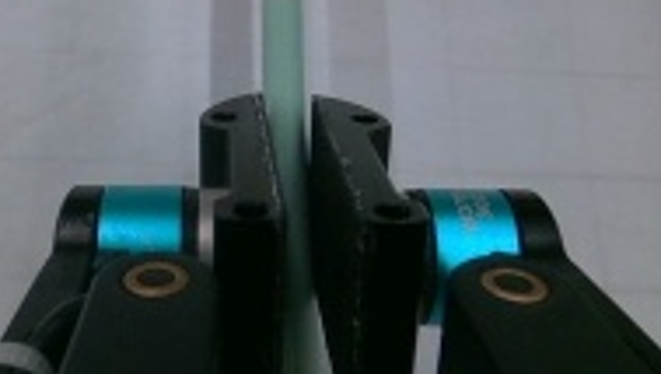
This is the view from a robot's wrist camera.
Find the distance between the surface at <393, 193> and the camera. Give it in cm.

7.9 centimeters or so.

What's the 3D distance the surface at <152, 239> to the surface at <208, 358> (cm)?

They're about 2.0 centimeters apart.

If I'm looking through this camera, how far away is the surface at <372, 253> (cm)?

Close to 7.5 centimeters.

